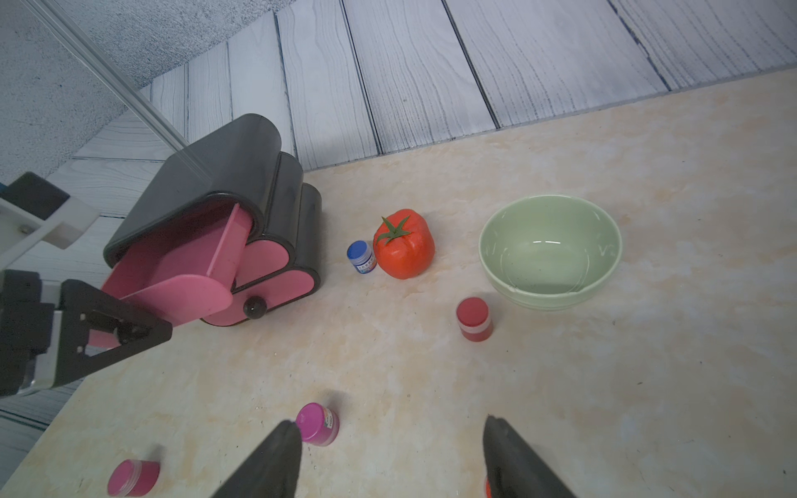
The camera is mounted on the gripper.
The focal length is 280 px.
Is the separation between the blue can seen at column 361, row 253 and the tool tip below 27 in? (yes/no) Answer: Yes.
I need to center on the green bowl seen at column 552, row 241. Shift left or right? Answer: right
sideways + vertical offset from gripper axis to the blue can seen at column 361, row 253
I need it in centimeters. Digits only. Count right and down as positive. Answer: [-4.6, 7.0]
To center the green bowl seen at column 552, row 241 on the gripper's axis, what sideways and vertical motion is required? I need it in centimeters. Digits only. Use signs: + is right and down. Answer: [16.5, 2.3]
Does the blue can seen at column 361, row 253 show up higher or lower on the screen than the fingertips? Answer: Higher.
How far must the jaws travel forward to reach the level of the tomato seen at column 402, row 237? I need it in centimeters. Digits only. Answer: 23.6
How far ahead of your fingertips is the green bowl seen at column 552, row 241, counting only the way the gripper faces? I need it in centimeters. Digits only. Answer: 21.0
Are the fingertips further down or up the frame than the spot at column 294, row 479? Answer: Up.
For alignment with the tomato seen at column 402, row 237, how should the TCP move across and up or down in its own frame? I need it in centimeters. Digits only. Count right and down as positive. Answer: [0.8, 3.0]
